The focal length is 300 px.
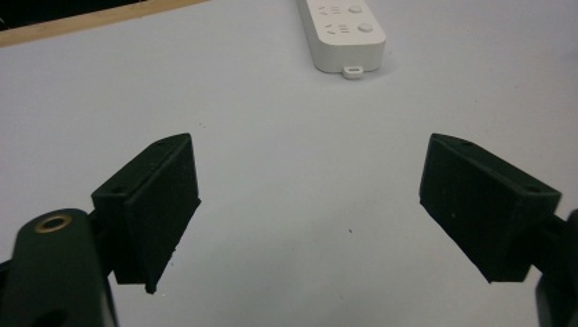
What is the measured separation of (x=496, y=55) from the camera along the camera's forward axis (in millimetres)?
327

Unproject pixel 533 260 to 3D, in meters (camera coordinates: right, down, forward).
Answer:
(0.060, 0.024, 0.072)

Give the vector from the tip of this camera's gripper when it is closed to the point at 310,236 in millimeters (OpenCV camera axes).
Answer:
(9, 51, 82)

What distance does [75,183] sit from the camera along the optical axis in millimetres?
217

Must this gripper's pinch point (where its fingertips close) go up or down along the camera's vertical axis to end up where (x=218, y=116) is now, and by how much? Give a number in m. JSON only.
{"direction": "up", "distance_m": 0.037}

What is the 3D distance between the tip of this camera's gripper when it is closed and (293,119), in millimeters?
157

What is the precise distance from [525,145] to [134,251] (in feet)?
0.947

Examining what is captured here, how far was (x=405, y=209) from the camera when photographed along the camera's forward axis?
7.97 inches

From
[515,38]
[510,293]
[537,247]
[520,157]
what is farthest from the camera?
[515,38]

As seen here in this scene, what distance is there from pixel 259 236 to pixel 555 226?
0.149m

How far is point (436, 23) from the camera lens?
1.234 feet

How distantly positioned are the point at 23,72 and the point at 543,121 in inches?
19.92

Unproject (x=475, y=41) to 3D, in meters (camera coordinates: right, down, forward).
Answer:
(0.219, -0.144, 0.346)

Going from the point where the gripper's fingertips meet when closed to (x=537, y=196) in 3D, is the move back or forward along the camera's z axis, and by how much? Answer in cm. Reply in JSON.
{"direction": "back", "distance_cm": 4.0}

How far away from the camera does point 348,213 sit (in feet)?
0.658

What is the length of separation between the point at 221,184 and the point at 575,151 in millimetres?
280

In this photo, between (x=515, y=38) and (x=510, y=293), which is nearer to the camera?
(x=510, y=293)

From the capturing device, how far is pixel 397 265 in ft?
0.581

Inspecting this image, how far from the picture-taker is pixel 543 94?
0.283 metres

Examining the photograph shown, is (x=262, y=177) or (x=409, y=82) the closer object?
(x=262, y=177)

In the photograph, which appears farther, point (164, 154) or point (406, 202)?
point (406, 202)

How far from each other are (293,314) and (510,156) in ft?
0.679

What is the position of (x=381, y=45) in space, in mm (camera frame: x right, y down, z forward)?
(89, -115, 287)

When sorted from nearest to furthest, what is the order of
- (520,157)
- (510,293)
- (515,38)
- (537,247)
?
(537,247) < (510,293) < (520,157) < (515,38)

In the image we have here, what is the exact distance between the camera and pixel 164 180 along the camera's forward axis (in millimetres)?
81

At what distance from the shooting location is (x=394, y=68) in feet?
1.017

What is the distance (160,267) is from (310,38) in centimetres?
30.2
